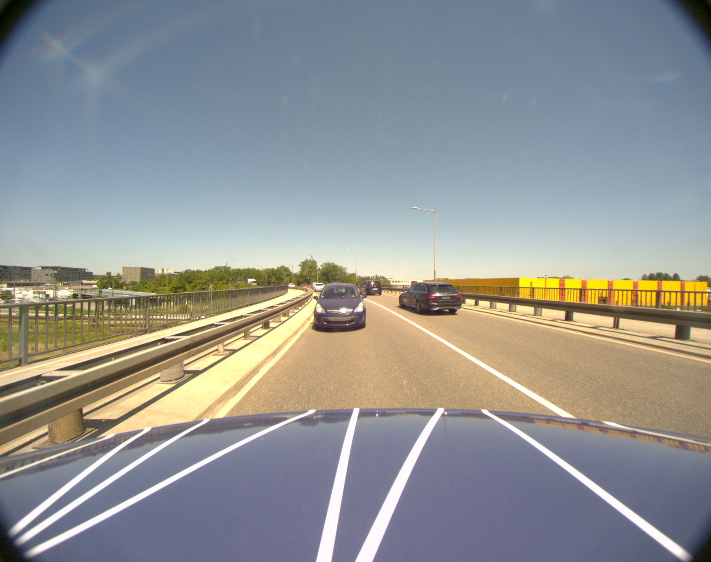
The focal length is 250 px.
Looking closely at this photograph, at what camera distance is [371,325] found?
9.04 metres

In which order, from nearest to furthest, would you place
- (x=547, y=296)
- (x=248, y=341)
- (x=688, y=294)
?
(x=248, y=341), (x=688, y=294), (x=547, y=296)

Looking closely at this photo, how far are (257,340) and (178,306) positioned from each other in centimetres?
304

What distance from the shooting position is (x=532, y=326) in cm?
814

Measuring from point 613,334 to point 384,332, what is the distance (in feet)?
19.6

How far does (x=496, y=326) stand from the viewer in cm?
836

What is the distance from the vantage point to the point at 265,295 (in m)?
16.8

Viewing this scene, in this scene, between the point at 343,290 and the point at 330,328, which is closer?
the point at 330,328

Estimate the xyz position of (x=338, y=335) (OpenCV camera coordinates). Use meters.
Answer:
(-0.57, 1.61, 7.73)

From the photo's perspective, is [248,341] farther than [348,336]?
No

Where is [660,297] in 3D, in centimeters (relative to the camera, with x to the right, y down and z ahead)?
(953, 42, 785)

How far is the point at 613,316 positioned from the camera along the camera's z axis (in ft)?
21.1

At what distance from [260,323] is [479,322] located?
7.72m

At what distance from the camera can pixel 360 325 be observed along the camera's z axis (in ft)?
26.8

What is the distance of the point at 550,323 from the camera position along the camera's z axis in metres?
8.26

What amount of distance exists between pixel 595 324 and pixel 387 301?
12.4 metres

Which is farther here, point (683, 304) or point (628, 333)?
point (683, 304)

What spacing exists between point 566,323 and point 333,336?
24.4 feet

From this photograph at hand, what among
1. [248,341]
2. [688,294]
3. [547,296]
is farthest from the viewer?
[547,296]

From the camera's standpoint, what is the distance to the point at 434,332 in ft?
25.3

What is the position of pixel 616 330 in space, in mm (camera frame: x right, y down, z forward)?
(6883, 1233, 6631)

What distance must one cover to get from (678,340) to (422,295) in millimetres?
6740

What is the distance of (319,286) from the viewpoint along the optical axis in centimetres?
4138
